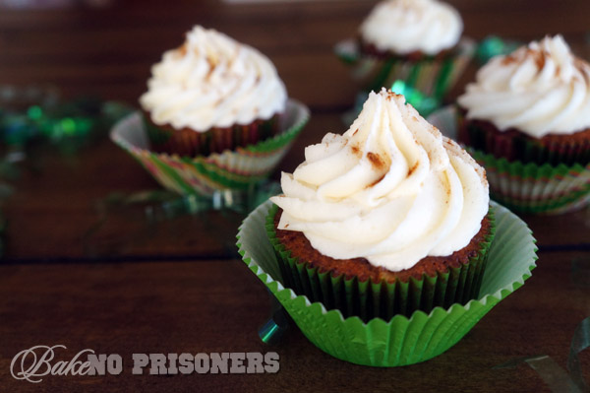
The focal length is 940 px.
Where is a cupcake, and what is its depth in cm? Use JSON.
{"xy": [383, 217], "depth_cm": 27.7}
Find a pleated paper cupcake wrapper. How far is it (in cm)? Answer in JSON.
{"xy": [399, 328], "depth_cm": 27.3}
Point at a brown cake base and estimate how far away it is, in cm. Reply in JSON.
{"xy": [371, 270], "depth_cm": 27.7}
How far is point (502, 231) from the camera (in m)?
0.313
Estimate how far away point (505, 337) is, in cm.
30.0
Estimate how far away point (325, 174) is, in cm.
28.8
